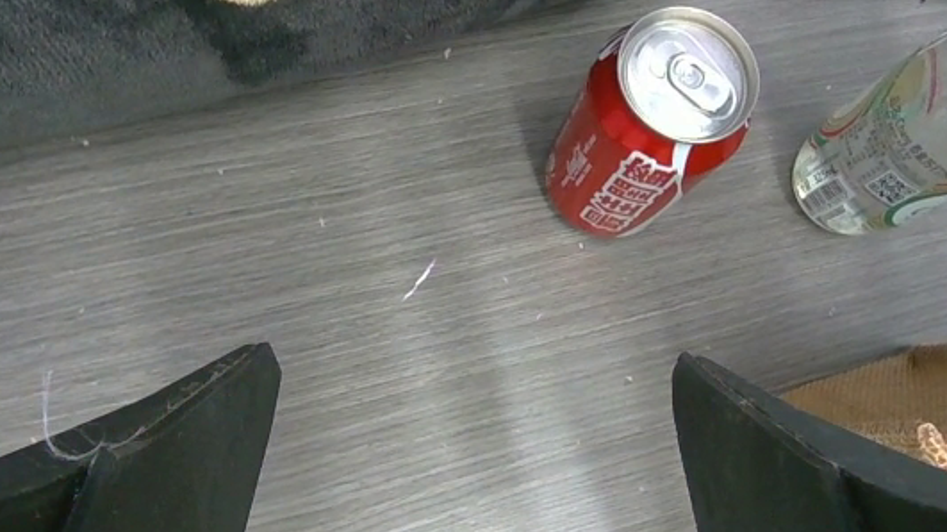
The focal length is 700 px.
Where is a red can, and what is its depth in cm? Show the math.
Location: (658, 116)
Edges: (584, 90), (724, 160)
Apparent span = √((724 − 584)² + (160 − 90)²) = 157 px
Real span ≈ 5.9 cm
Distance from the camera = focal length × real span ÷ apparent span = 700 × 5.9 ÷ 157 = 26.3 cm
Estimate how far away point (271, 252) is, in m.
0.34
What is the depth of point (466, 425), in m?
0.33
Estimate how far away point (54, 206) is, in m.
0.33
